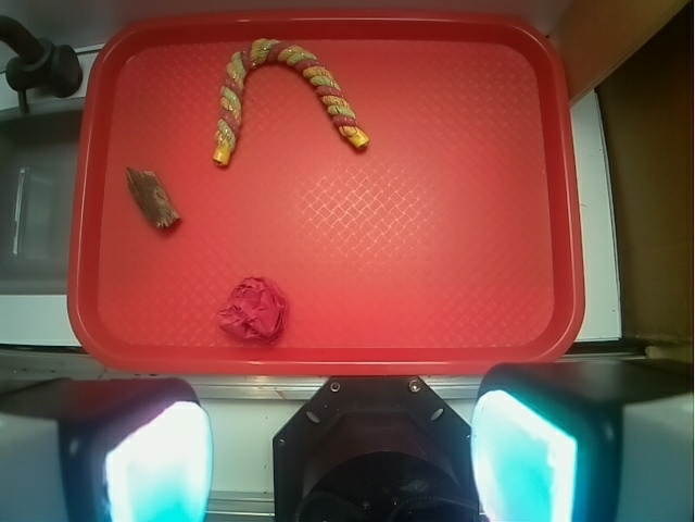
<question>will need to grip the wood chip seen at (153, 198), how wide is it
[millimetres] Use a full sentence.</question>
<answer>A grasp on the wood chip seen at (153, 198) requires a jaw opening of about 25 mm.</answer>
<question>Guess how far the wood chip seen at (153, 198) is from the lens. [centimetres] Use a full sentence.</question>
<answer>The wood chip seen at (153, 198) is at a depth of 28.6 cm.</answer>
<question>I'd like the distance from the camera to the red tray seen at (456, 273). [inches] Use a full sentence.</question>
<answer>The depth of the red tray seen at (456, 273) is 11.4 in.</answer>
